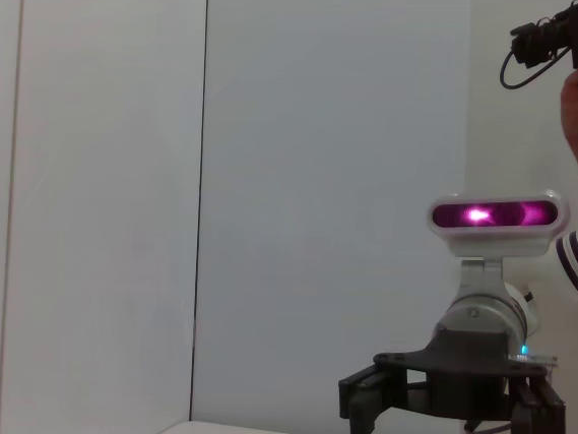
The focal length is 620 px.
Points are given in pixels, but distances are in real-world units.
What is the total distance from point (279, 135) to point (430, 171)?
0.221 meters

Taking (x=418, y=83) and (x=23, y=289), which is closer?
(x=23, y=289)

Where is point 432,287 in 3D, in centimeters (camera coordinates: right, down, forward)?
(19.6, 9.6, 86.0)

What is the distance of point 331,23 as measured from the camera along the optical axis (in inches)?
35.06

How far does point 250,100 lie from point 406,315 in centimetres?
38.4

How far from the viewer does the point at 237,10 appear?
0.920 meters

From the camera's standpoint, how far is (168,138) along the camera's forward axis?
2.739ft

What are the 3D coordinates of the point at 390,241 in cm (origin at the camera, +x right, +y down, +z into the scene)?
(14.2, 3.4, 87.3)

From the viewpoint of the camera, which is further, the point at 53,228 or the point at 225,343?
the point at 225,343

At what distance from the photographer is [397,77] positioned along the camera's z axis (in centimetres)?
87.3

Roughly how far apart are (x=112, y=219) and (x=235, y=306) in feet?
0.889

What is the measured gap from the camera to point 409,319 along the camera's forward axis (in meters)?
0.865

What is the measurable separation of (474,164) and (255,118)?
2.152 ft

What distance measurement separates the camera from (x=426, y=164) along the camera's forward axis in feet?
2.837

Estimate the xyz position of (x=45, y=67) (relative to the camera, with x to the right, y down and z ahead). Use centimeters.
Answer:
(-23.9, -14.6, 60.3)

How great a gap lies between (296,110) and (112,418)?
1.585ft

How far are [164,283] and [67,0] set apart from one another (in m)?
0.378

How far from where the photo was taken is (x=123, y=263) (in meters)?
0.746

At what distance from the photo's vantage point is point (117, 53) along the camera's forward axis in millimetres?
715

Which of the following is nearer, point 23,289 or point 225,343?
point 23,289

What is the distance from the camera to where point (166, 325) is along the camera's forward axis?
0.844 metres
